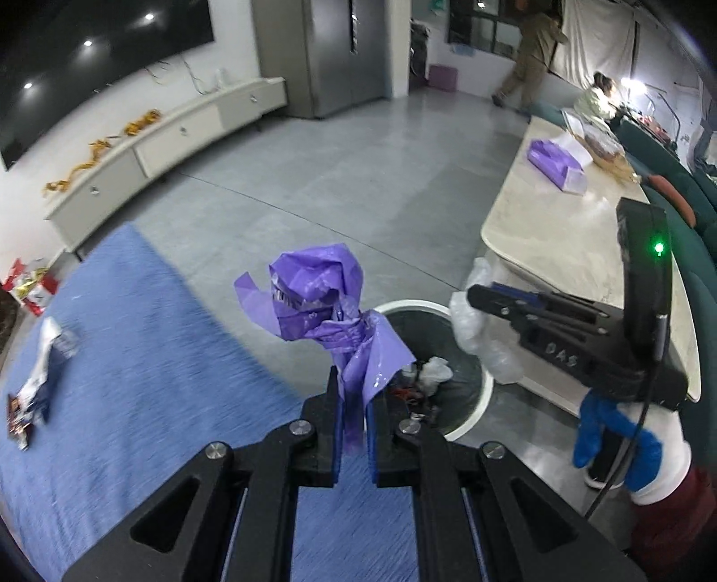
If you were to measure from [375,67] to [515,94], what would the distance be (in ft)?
6.02

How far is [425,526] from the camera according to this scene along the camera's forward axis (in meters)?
0.04

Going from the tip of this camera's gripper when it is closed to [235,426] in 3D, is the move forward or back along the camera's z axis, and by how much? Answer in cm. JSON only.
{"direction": "forward", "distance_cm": 3.7}

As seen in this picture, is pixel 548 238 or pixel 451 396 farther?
pixel 451 396

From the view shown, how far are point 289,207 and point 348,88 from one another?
1453 millimetres

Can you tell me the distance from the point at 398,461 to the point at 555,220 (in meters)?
0.49

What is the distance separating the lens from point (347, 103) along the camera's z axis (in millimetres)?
1781

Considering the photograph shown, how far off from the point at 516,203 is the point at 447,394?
0.37 meters

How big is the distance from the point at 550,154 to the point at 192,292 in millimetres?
720

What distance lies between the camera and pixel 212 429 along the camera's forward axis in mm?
165

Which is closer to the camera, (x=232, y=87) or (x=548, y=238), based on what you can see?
(x=548, y=238)

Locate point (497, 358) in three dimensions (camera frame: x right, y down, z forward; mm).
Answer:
(117, 47, 201)

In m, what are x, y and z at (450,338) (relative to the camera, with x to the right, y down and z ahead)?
(0.173, 0.066, 0.473)

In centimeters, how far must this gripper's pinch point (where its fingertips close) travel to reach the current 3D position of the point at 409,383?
41.6

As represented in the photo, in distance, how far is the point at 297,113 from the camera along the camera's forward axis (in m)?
1.71

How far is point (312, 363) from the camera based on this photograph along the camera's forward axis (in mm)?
678

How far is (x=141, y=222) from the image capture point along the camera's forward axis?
111.1 centimetres

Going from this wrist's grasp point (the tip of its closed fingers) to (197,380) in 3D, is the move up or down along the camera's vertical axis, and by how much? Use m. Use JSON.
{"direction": "down", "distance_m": 0.027}

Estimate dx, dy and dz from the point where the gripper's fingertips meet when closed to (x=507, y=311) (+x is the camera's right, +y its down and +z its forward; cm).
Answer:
(10.3, -2.8, 3.5)

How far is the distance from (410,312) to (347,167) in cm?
104.0

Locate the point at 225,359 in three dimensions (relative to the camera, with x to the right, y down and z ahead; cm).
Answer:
(-10.0, 4.5, 19.5)

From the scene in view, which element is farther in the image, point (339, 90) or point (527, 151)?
point (339, 90)

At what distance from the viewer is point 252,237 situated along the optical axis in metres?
0.96

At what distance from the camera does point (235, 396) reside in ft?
0.59

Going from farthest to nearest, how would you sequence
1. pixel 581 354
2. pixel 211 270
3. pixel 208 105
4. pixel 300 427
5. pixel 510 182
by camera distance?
pixel 208 105
pixel 211 270
pixel 510 182
pixel 581 354
pixel 300 427

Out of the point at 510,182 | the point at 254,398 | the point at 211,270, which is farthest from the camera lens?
the point at 211,270

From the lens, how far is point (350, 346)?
11.8 centimetres
